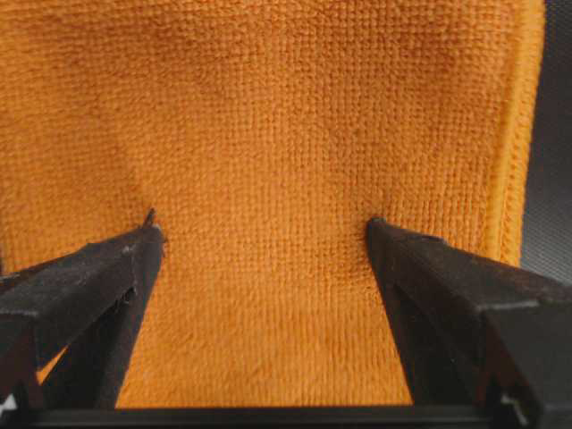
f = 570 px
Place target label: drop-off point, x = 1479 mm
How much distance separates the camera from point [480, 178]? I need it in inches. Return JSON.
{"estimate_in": 6}
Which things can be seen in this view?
An orange cloth, two dark gripper fingers and a dark surface are in view.
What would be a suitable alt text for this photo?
A close-up wrist-camera view of a gripper over an orange cloth on a dark surface.
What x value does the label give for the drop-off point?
1479 mm
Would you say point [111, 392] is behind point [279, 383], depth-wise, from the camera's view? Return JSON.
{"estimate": false}
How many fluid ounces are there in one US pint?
16 fluid ounces
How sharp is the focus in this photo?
Slightly soft and grainy
